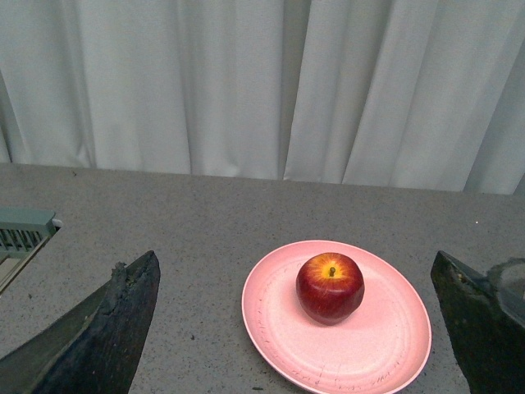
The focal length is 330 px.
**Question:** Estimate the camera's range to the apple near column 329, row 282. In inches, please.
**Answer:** Approximately 14.5 inches.

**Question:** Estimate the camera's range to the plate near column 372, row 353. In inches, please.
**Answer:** Approximately 14.6 inches.

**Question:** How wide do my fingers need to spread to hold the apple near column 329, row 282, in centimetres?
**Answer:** Just about 8.0 centimetres.

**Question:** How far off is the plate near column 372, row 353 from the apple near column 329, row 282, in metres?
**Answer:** Roughly 0.096 metres in a straight line.

